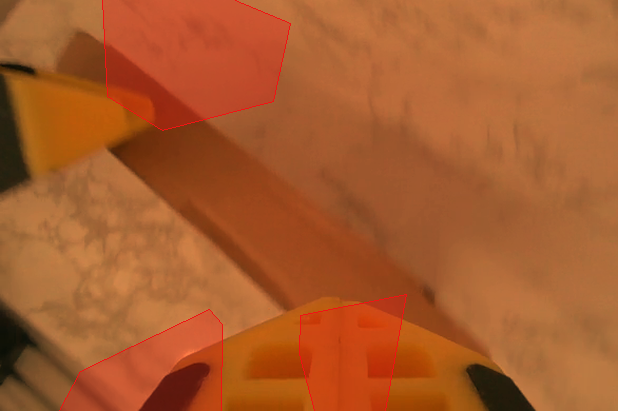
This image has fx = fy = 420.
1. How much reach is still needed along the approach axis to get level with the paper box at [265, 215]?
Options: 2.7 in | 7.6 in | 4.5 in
4.5 in
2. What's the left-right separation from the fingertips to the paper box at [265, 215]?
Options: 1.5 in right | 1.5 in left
1.5 in left
